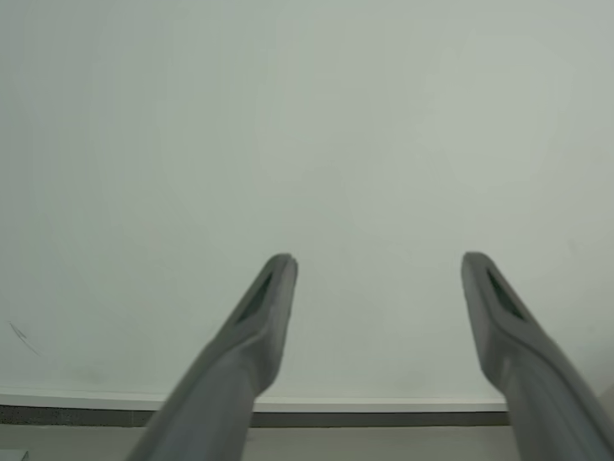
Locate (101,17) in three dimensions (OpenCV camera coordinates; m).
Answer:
(-0.244, -0.255, 0.523)

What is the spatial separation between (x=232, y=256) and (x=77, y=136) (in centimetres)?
25.6

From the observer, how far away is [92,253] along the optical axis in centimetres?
63.0

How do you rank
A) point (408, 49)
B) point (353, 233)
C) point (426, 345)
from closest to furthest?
point (408, 49)
point (353, 233)
point (426, 345)

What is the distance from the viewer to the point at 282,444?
75.7 centimetres

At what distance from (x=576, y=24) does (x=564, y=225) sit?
327mm

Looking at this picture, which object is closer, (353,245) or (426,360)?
(353,245)

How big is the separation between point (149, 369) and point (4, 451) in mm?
205

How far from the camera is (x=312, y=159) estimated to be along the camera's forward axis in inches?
23.64

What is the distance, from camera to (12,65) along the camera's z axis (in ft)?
1.761

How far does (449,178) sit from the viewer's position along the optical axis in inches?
24.57

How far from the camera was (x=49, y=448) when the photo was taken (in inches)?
27.24

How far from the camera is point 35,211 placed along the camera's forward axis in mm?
602

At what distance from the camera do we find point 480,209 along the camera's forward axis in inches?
25.52

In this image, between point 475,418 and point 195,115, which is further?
point 475,418

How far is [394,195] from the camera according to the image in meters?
0.630

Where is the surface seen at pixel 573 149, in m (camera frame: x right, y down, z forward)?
(0.439, -0.134, 0.617)

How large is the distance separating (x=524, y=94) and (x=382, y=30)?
0.782 feet

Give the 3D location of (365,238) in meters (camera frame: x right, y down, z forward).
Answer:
(0.096, 0.013, 0.653)

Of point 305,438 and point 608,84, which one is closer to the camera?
point 608,84

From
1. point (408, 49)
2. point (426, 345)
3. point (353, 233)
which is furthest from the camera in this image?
point (426, 345)

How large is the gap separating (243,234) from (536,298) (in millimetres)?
552

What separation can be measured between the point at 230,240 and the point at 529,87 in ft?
1.668
